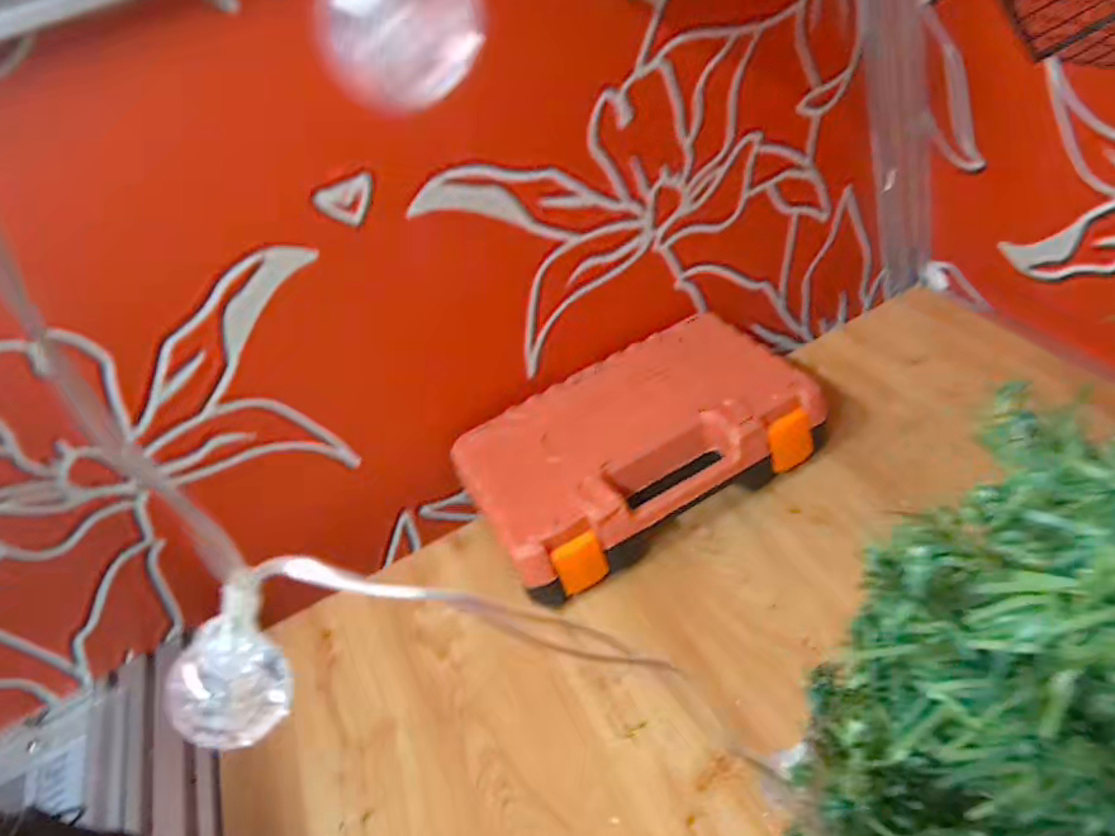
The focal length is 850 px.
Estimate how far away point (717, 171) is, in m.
0.75
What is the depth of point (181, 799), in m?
0.58
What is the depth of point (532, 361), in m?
0.75
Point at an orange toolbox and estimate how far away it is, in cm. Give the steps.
Location: (688, 413)
Edges: (494, 530), (784, 359)
Apparent size = √((784 − 494)² + (530 − 359)²) = 337 px
Physical size ≈ 26.5 cm
Depth = focal length × physical size / apparent size = 850 × 26.5 / 337 = 66.8 cm
